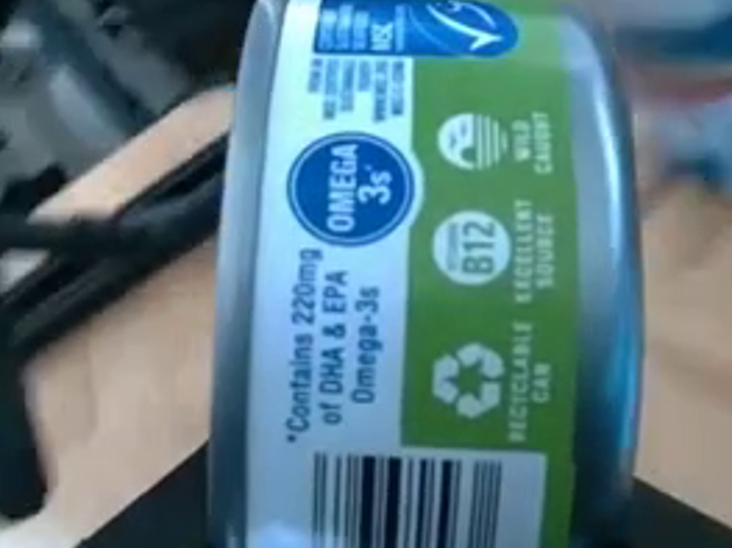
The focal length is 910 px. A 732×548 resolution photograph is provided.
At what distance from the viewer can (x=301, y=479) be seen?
0.249ft

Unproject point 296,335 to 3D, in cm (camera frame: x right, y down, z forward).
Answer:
(-0.6, 0.5, 7.5)

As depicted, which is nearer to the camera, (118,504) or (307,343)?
(307,343)

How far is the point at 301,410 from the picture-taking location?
0.07 m

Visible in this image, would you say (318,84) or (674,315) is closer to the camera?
(318,84)

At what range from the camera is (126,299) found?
0.64 metres

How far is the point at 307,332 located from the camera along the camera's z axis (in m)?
0.07

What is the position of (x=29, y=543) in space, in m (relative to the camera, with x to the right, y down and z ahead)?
(-0.205, 0.164, 0.527)

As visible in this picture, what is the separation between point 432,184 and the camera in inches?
3.08

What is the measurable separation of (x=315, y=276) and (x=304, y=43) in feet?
0.08

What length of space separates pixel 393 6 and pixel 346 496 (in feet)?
0.15

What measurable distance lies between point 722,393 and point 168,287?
37.6cm

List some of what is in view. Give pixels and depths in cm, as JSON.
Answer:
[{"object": "green-label tin", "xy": [418, 340], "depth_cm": 7.6}]

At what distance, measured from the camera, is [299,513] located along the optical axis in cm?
7.6

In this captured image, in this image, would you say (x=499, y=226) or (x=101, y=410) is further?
(x=101, y=410)

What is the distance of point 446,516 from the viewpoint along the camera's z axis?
0.250ft

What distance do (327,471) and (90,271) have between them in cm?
59.3

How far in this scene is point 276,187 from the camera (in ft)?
0.26
